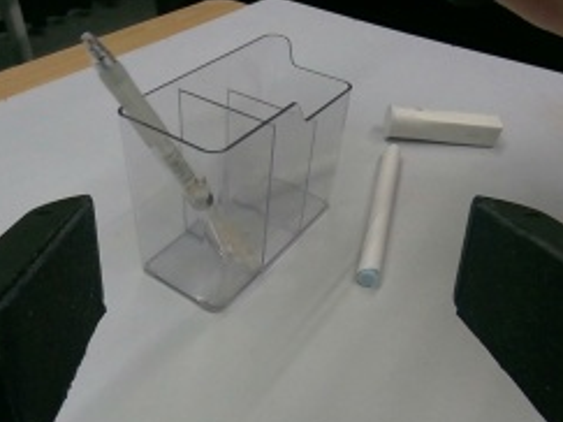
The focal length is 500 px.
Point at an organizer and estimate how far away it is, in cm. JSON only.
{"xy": [281, 151], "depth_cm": 24.9}
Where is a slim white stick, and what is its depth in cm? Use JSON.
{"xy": [388, 168], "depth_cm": 36.3}
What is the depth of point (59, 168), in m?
0.37
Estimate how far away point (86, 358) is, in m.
0.25
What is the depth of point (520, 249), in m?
0.09
